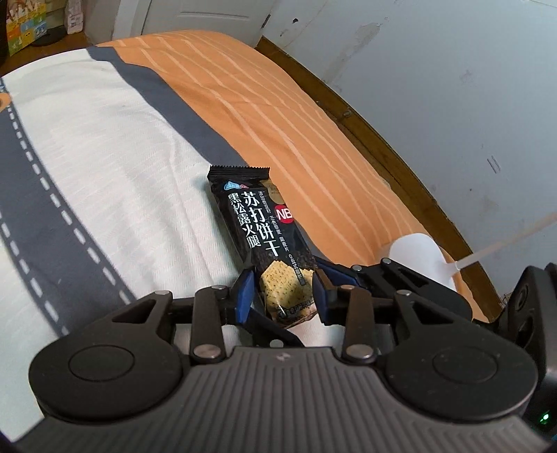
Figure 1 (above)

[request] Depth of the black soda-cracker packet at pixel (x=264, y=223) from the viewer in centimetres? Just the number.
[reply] 17.3
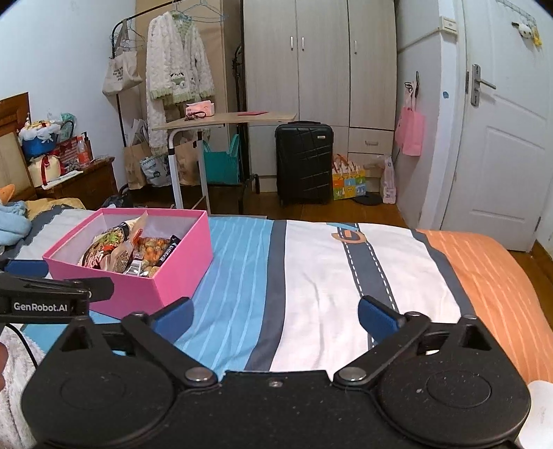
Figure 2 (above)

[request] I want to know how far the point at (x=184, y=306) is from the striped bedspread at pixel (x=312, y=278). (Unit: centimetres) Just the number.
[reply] 34.3
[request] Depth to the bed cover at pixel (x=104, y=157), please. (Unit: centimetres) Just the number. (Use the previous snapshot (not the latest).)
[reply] 16.8
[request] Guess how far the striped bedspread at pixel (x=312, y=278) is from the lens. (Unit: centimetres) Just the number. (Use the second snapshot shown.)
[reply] 43.8
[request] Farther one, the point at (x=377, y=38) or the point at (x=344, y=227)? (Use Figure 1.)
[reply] point at (x=377, y=38)
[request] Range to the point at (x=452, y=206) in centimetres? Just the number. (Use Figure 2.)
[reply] 116.8
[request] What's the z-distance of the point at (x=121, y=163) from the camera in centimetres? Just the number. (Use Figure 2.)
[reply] 171.2
